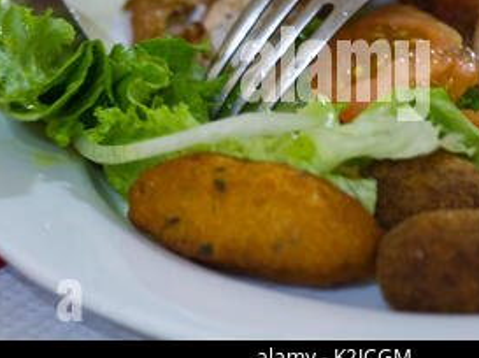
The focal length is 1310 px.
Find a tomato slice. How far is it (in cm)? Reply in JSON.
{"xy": [397, 58], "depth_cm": 45.7}
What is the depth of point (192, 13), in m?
0.541
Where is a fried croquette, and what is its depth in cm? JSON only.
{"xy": [257, 220], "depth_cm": 37.5}
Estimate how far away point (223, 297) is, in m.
0.358
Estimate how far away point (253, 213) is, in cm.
37.6
